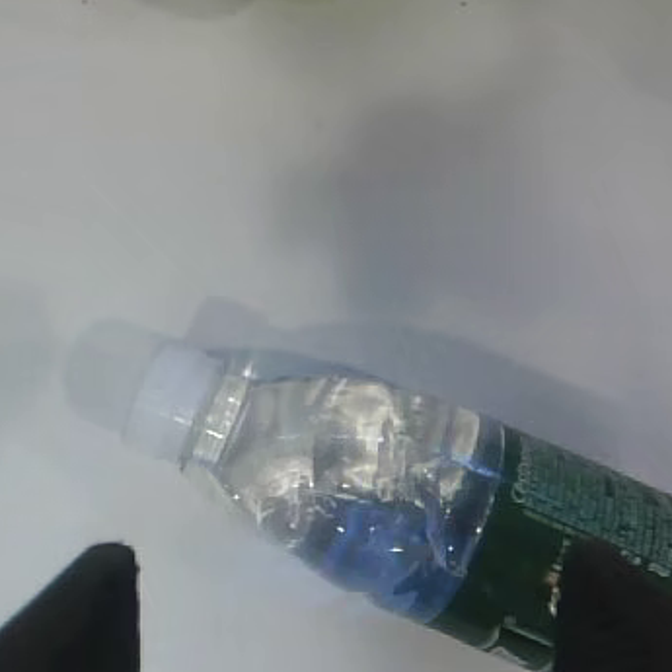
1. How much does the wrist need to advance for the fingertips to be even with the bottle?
approx. 11.5 cm
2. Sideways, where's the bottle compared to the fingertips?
2.1 cm to the right
